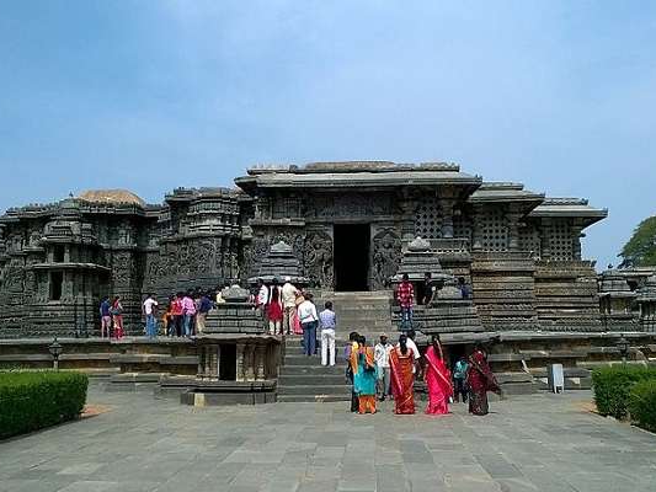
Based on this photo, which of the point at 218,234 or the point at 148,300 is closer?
the point at 148,300

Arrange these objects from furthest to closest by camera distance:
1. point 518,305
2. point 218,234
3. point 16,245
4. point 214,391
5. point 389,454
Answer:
point 16,245 → point 218,234 → point 518,305 → point 214,391 → point 389,454

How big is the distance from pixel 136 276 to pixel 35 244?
19.4 ft

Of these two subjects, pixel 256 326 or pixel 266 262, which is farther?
pixel 266 262

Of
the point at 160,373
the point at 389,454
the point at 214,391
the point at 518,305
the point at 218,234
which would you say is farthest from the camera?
the point at 218,234

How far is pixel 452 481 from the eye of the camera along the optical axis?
7.02 meters

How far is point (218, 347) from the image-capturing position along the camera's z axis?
48.4 feet

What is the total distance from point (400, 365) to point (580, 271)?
1933 centimetres

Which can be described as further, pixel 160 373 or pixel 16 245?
pixel 16 245

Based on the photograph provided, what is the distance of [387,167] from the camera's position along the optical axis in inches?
1038

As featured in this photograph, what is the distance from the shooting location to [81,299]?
3658 cm

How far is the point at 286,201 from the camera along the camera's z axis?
84.3 feet

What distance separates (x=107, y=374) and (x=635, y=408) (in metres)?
14.1

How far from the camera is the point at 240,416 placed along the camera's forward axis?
1234 cm

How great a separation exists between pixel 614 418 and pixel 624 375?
73 centimetres

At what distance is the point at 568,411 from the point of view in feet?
42.0

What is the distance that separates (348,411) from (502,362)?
186 inches

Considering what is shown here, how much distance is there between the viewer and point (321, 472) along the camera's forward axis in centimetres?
743

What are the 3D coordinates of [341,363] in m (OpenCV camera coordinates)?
(0.30, 2.64, 16.11)

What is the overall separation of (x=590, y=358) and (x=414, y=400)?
7420mm

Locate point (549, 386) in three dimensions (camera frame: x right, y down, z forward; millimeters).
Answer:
(5150, 3276, 16657)

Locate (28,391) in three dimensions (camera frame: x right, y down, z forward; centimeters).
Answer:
(-454, 221, 1092)

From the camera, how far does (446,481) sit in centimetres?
702
